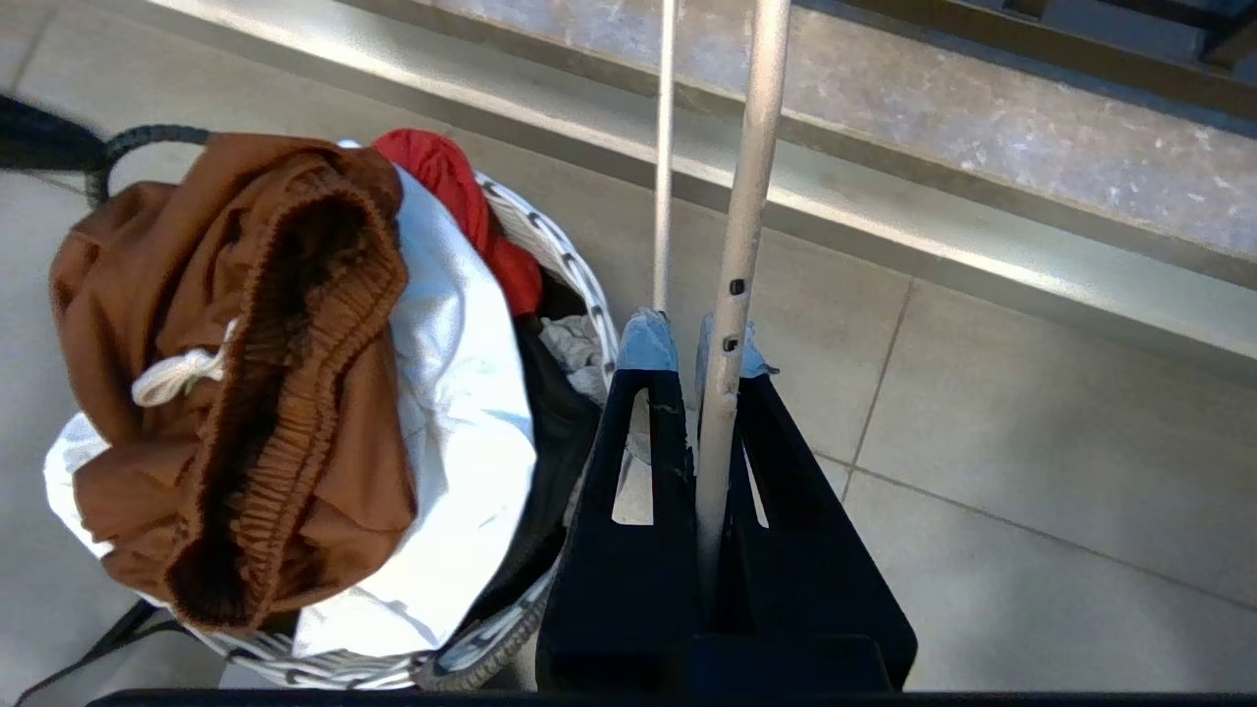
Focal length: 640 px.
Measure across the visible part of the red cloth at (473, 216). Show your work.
Actual size ~ 15.5 cm
Opposite edges: (401, 128), (539, 298)
Apparent size = sqrt((539 - 401)**2 + (298 - 128)**2) = 219 px
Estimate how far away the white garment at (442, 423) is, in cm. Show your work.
Actual size ~ 26.0 cm
Opposite edges: (391, 654), (480, 257)
Apparent size = sqrt((480 - 391)**2 + (654 - 257)**2) = 407 px
Distance = focal length * actual size / apparent size = 640 * 26.0 / 407 = 40.9 cm
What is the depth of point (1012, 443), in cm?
70.8
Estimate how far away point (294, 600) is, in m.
0.381
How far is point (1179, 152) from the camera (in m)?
0.459
